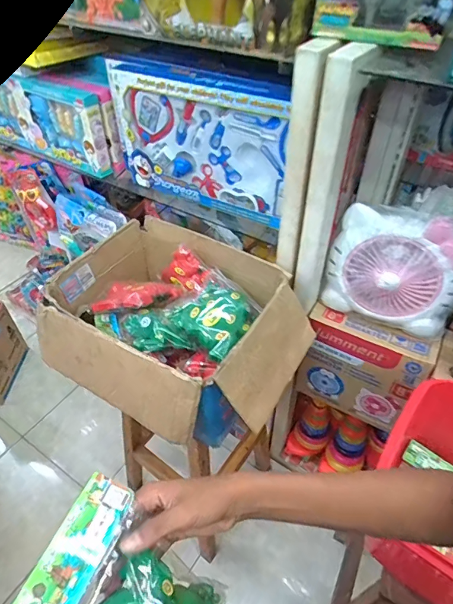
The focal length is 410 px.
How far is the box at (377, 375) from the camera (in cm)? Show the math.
Opposite edges: (309, 316), (439, 352)
Physical size ≈ 31.6 cm
Size in the image = √((439 - 309)² + (352 - 316)²) = 135 px
Depth = focal length × physical size / size in the image = 410 × 31.6 / 135 = 96.0 cm
